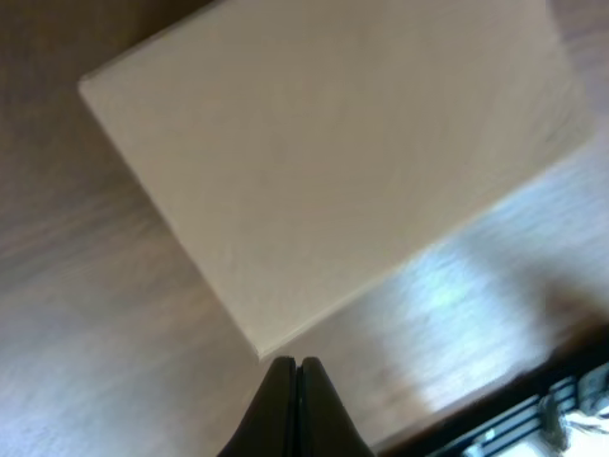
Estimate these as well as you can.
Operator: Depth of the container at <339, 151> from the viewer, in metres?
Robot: 0.18
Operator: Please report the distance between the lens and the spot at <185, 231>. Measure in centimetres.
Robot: 17
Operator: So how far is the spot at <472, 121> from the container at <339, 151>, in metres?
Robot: 0.06
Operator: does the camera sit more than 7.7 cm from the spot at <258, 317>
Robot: Yep.
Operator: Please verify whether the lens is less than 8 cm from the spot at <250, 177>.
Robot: Nope.
